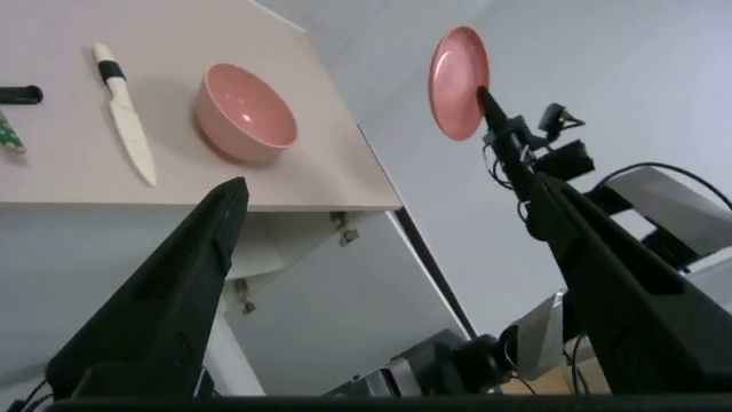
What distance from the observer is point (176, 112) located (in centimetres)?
46.8

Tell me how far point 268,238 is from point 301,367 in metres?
0.40

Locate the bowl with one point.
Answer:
(244,111)

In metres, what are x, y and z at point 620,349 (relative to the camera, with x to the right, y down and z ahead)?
(0.058, 0.032, 0.084)

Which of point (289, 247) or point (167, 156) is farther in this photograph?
point (289, 247)

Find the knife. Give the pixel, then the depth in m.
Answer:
(124, 112), 0.404 m

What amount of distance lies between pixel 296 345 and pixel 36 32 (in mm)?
903

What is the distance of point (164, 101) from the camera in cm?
46.3

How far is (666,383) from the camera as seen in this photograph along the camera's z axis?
2.77 inches

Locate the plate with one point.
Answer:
(455,84)

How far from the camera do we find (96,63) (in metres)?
0.42

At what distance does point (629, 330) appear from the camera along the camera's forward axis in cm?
8.0

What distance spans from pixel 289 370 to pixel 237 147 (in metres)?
0.82

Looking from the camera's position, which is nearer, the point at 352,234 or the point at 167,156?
the point at 167,156

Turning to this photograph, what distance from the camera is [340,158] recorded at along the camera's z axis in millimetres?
727

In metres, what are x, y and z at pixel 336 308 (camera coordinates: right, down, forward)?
(-0.072, 0.257, 0.976)

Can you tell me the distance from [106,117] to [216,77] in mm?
163

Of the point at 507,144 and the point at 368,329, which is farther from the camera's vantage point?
the point at 368,329

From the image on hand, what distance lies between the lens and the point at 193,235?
98 millimetres

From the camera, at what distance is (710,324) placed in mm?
72
